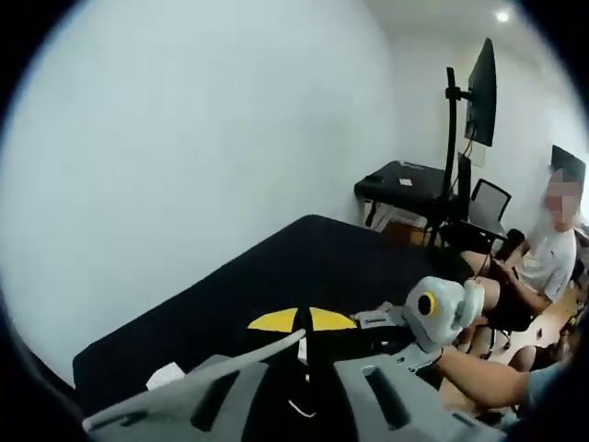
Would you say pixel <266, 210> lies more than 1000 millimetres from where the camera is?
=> No
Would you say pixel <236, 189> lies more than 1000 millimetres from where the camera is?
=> No
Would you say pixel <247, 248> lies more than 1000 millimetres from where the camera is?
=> No
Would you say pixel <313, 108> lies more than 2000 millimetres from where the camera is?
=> No
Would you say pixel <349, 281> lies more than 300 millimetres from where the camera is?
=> Yes
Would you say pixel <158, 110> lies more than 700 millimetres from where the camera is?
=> No
